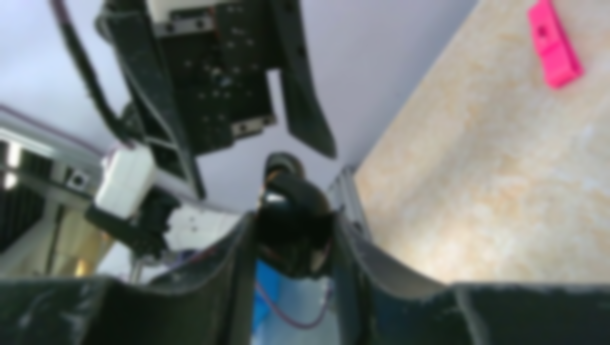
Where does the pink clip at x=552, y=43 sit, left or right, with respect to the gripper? right
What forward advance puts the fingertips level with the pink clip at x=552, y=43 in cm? 26.9 centimeters
